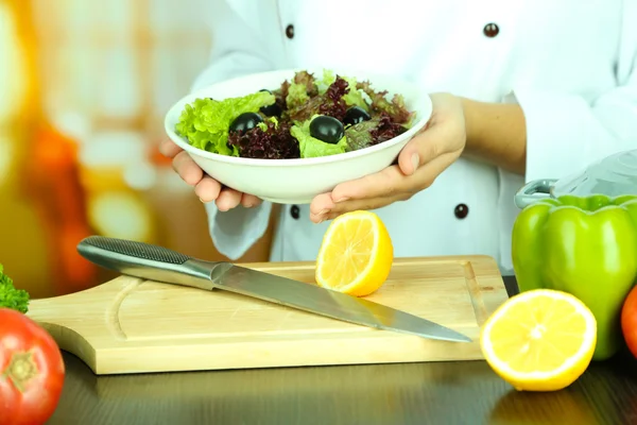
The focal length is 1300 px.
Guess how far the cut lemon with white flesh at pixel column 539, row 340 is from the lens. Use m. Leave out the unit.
0.808
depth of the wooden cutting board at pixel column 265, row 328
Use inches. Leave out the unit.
35.0
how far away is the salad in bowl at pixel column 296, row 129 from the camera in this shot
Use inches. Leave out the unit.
38.9
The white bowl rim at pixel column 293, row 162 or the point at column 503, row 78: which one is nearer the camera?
white bowl rim at pixel column 293, row 162
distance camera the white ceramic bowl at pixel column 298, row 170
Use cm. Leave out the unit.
93.4
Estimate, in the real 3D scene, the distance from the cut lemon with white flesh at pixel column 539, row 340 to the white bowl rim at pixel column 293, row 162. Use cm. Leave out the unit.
22.5
